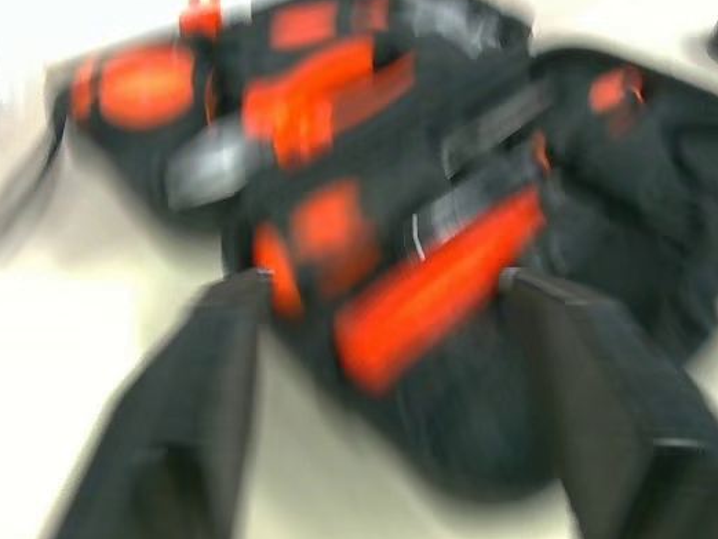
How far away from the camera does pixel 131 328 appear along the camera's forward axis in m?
0.202

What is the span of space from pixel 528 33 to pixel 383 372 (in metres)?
0.233

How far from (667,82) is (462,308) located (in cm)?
18.7

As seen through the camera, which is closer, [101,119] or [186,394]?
[186,394]

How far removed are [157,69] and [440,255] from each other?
0.164 metres

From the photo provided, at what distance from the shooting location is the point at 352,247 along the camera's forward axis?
7.89 inches

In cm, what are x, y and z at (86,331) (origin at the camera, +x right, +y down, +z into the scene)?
(-10.1, 2.3, 20.1)

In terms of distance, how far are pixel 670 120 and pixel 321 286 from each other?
0.627ft

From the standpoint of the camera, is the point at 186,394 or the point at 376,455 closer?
the point at 186,394

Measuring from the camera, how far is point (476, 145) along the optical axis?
241 mm

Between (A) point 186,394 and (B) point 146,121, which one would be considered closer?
(A) point 186,394

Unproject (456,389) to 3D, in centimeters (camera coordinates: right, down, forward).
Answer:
(3.1, 3.7, 17.3)

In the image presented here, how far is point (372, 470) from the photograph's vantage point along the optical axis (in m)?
0.168

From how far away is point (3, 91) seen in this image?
276 millimetres

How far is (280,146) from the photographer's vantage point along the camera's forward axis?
0.765 ft

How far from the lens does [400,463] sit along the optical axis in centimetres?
16.5

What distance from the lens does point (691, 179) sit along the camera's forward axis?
0.772ft

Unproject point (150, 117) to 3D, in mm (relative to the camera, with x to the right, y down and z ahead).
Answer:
(-92, -68, 239)

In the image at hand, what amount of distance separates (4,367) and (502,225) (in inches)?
7.43

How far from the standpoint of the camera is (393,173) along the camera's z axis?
0.222 m

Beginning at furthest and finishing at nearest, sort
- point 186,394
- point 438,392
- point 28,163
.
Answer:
point 28,163
point 438,392
point 186,394

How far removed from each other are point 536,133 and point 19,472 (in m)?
0.239

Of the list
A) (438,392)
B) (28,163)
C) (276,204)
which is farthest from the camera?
(28,163)
